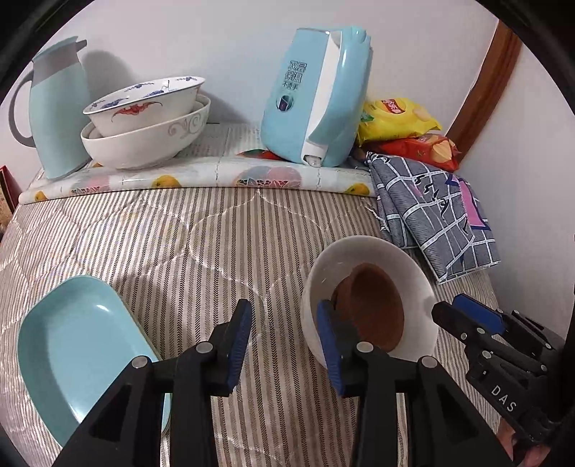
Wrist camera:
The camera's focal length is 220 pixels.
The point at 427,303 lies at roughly 16 centimeters from the camera.
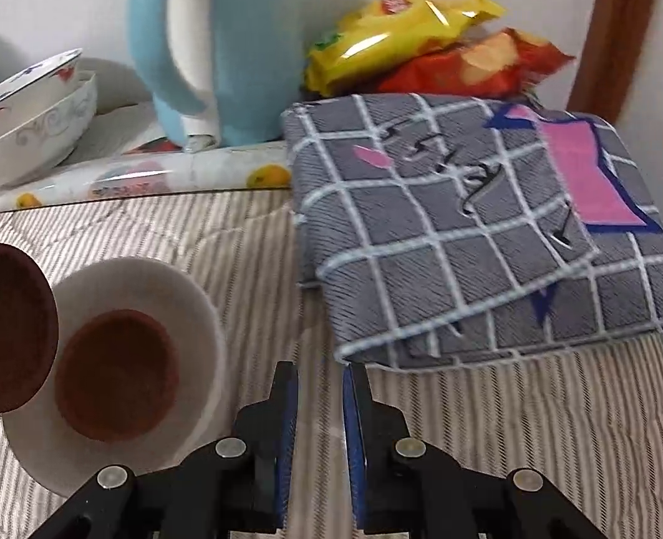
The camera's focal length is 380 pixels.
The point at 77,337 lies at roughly 17 centimeters from the camera.
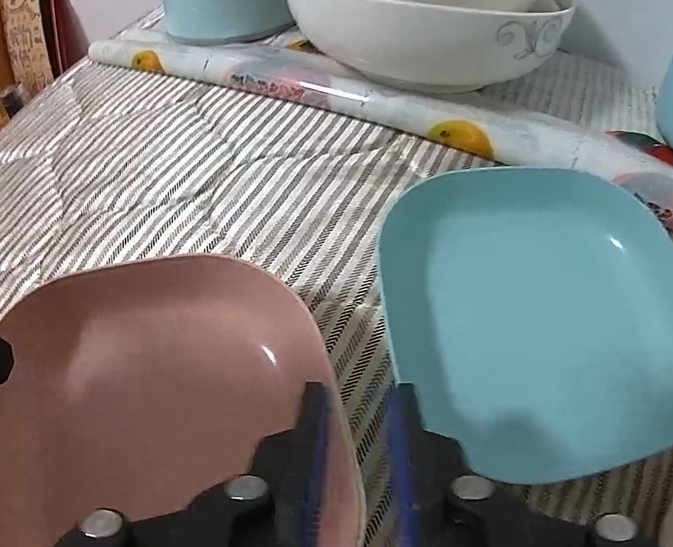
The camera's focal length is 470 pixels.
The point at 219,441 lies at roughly 16 centimeters from the camera.
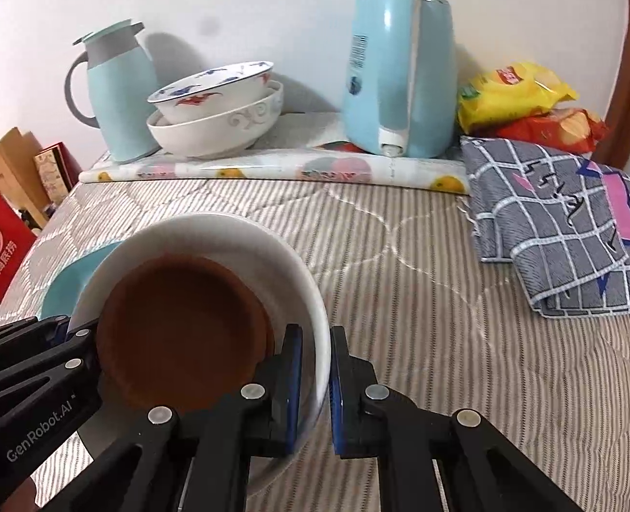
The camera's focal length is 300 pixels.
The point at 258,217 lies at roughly 31 centimeters from the camera.
